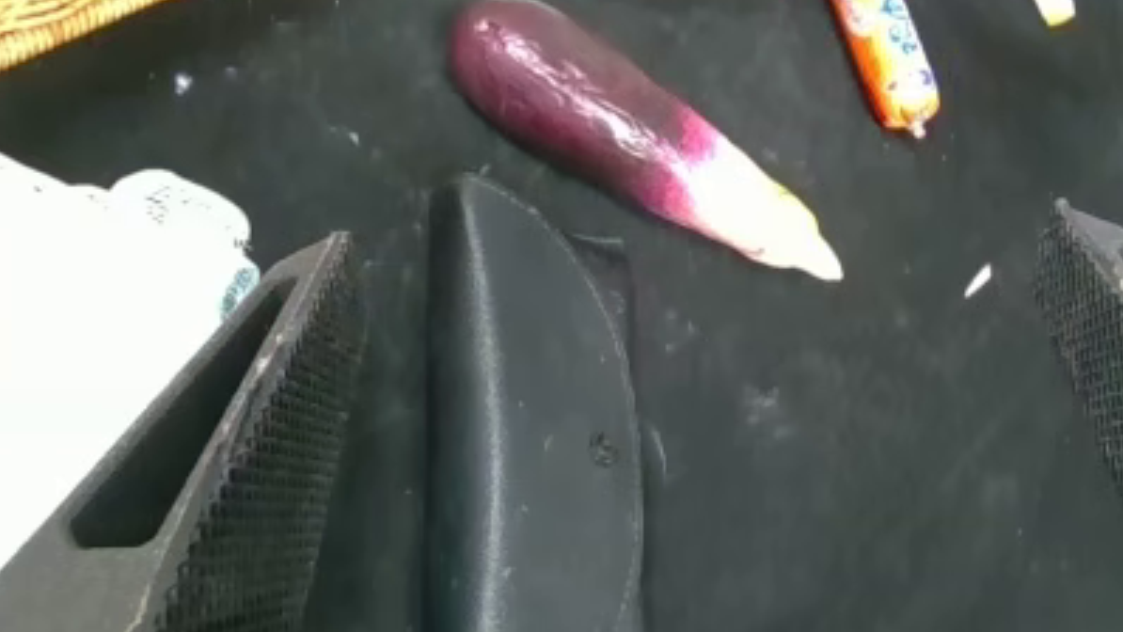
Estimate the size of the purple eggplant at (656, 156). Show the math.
True span ≈ 17.6 cm
Edge pixels: (458, 24), (840, 279)
Span in pixels = sqrt((840 - 458)^2 + (279 - 24)^2) = 459 px
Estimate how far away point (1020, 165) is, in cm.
42.8
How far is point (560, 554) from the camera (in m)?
0.256
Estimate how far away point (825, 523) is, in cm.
32.6
